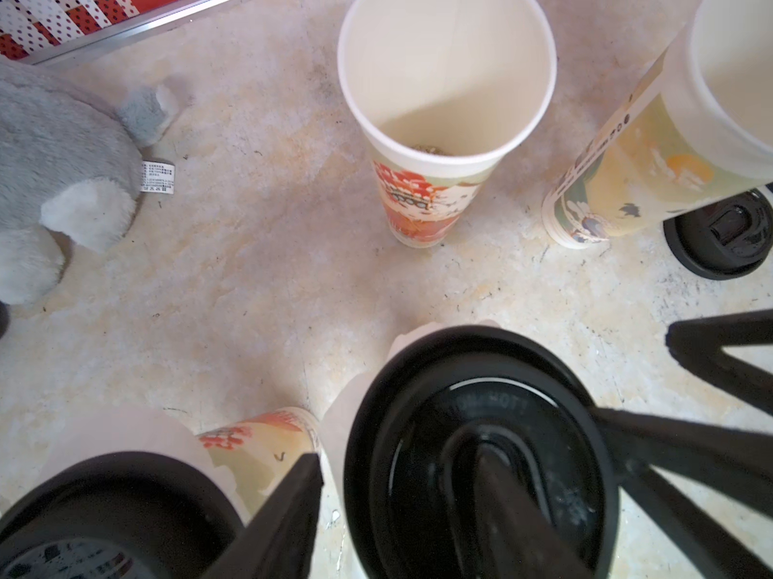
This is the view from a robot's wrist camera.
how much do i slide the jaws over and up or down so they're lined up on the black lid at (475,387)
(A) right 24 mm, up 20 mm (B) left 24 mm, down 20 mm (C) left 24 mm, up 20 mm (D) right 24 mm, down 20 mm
A
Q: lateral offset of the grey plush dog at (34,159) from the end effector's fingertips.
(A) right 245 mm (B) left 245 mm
B
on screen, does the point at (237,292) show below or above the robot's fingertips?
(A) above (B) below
A
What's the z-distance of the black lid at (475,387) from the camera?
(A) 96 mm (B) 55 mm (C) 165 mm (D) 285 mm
A
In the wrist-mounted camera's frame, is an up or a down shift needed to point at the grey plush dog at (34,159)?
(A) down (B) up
B
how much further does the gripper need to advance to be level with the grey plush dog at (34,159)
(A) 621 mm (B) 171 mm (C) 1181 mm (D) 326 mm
B
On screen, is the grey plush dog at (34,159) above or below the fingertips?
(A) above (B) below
A
